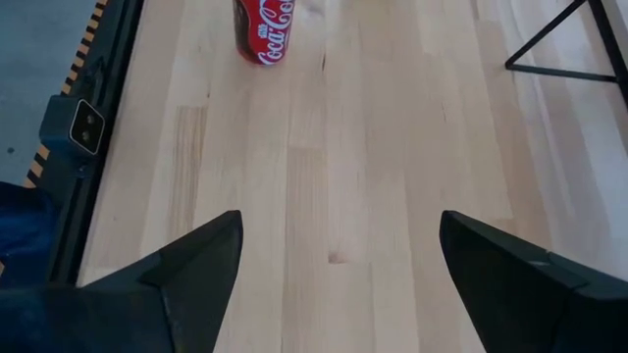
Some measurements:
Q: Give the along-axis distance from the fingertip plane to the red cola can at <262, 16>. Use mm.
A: 257 mm
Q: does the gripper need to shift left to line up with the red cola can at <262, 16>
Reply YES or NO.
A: YES
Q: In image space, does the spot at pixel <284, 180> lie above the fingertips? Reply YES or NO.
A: YES
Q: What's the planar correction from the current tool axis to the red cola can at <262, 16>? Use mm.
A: left 62 mm, up 94 mm
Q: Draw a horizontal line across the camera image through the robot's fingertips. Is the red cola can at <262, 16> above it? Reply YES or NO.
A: YES
